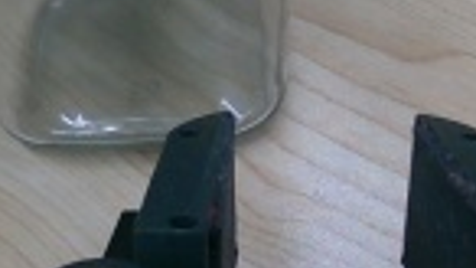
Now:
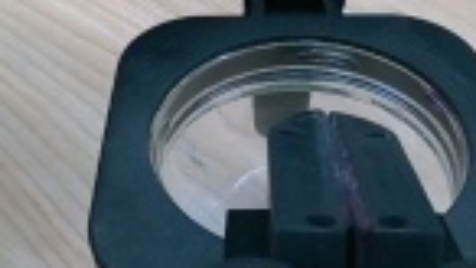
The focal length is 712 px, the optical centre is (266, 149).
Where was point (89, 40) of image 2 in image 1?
out of view
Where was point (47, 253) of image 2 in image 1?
out of view
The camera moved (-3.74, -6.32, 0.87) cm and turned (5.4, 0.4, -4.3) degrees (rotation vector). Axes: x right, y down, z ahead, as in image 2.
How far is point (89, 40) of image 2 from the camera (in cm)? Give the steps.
Same point in image 1: out of view, so can't triangulate
Depth by eye ≈ 28.4 cm
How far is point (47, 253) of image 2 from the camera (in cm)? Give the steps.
Same point in image 1: out of view, so can't triangulate
Depth by eye ≈ 20.9 cm
